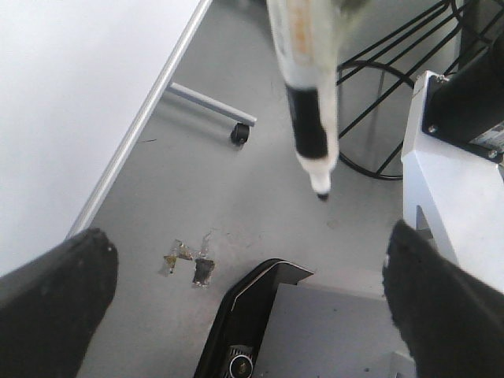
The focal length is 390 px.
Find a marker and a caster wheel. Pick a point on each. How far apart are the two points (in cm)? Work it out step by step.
Marker: pixel (309, 101), depth ≈ 11.8 cm
Caster wheel: pixel (239, 135), depth ≈ 116.0 cm
Gap across the image ≈ 10.4 cm
Depth gap = 116.0 - 11.8 = 104.2 cm
Total distance = √(gap across the image² + depth gap²) = √(10.4² + 104.2²) = 104.7 cm
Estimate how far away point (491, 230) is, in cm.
41.9
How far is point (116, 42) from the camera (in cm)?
37.4
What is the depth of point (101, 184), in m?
0.39
